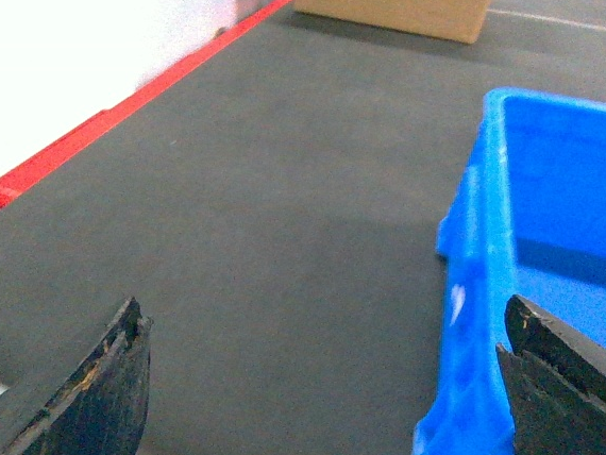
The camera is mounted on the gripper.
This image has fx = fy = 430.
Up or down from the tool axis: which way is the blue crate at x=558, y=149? Shift down.
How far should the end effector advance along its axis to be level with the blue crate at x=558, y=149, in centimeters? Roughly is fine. I'd say 29 cm.
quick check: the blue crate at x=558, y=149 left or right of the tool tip Looks like right.
